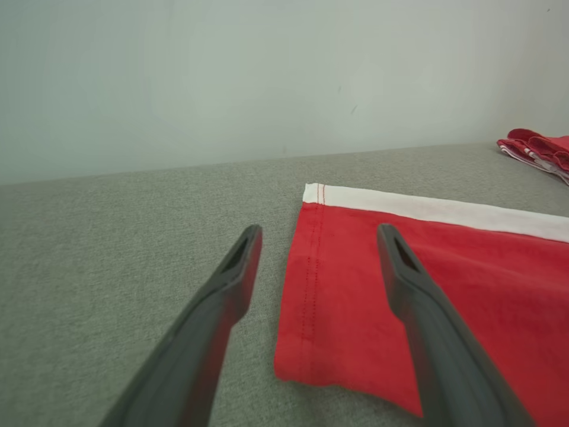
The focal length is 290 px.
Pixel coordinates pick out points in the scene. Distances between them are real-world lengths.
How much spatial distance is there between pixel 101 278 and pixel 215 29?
298mm

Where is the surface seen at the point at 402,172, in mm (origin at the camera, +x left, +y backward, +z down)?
(-130, -308, -46)

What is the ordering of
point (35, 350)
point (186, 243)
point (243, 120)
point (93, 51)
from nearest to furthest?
point (35, 350)
point (186, 243)
point (93, 51)
point (243, 120)

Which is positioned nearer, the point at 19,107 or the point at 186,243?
the point at 186,243

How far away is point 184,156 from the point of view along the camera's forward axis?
41.0cm

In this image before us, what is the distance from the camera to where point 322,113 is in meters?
0.444

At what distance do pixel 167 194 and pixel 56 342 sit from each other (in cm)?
12.2

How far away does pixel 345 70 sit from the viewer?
0.412m

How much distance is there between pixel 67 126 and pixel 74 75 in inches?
2.36

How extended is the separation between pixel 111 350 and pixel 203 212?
105 millimetres

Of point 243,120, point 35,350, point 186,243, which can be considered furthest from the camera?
point 243,120

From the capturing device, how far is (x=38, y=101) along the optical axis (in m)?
0.319

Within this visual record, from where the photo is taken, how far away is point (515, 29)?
46.1 centimetres

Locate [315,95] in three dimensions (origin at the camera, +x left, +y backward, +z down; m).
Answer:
(-0.044, -0.421, -0.175)

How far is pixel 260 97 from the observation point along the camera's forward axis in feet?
1.297

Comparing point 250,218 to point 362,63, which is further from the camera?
point 362,63

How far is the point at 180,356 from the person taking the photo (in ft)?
0.211

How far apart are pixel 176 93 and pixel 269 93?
11.9 cm

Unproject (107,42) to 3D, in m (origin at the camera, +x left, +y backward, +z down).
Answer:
(0.186, -0.307, -0.180)

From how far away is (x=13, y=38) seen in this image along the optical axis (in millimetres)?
280

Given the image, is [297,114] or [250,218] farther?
[297,114]

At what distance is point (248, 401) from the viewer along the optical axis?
124 millimetres

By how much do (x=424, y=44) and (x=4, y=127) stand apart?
22.12 inches
